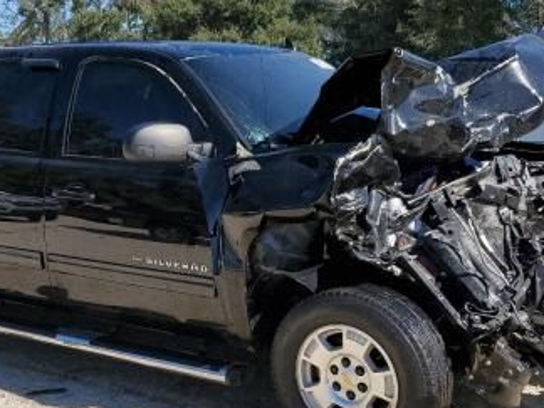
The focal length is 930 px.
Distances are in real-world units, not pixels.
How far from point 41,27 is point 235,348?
131 ft

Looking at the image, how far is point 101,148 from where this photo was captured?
5.06 m

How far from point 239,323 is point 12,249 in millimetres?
1662

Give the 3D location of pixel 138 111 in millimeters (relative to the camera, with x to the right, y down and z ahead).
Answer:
(-715, -492, 5003)

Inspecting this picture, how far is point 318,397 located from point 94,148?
1877 millimetres

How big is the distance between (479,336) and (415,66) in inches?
49.3

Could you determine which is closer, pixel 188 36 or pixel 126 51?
pixel 126 51

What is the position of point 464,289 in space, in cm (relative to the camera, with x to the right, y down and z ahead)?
(84, 37, 410)

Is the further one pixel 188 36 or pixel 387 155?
pixel 188 36

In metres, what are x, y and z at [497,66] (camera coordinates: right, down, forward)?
(1.12, -0.68, 4.78)

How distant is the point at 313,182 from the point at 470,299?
2.79 ft

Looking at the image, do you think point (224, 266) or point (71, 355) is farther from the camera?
point (71, 355)

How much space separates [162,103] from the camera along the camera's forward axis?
4.91 metres

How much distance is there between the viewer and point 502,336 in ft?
13.3

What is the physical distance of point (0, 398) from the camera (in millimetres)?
5185

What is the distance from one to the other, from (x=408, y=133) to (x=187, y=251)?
1.22 metres

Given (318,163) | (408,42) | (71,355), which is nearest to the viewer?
(318,163)

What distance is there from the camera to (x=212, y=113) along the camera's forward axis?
4.71m

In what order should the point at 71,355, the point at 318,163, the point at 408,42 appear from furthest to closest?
the point at 408,42
the point at 71,355
the point at 318,163

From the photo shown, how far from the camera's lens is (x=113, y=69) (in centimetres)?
517

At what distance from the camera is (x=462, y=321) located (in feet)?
13.1

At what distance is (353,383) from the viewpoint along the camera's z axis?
4.14m

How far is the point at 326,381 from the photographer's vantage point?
4.22m
